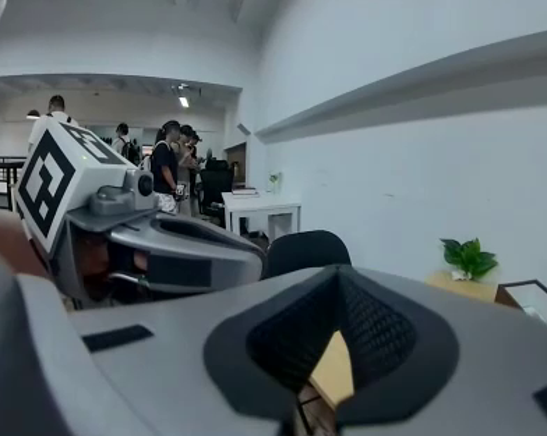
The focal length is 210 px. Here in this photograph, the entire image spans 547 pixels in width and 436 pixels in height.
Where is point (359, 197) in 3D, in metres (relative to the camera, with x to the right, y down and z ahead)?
(0.480, -0.107, 1.125)

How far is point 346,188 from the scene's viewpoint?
1229 mm

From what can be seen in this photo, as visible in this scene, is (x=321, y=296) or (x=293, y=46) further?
(x=293, y=46)

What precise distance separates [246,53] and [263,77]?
72.3 cm

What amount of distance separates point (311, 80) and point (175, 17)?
9.322ft

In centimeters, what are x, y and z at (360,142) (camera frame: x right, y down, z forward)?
(47.3, -41.0, 103.8)

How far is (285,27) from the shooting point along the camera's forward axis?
1.654 meters

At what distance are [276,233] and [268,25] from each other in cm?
284.5

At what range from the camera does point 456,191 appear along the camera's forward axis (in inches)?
22.23

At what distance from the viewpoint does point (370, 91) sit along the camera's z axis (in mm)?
793

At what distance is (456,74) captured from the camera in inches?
17.15

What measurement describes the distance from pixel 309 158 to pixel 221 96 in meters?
3.835

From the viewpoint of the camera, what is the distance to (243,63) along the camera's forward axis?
2692 mm

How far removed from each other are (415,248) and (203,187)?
10.325 feet

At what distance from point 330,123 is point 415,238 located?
0.958 meters

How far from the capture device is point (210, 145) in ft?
16.318

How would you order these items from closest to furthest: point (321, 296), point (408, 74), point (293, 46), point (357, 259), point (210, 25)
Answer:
1. point (321, 296)
2. point (408, 74)
3. point (357, 259)
4. point (293, 46)
5. point (210, 25)

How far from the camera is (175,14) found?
2228 mm

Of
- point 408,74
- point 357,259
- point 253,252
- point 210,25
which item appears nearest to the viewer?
point 253,252

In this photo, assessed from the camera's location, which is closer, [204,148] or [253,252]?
[253,252]

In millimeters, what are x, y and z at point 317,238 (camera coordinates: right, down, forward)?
(217, 111, 1074)

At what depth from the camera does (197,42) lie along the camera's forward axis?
2.442 m

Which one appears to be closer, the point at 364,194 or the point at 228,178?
the point at 364,194
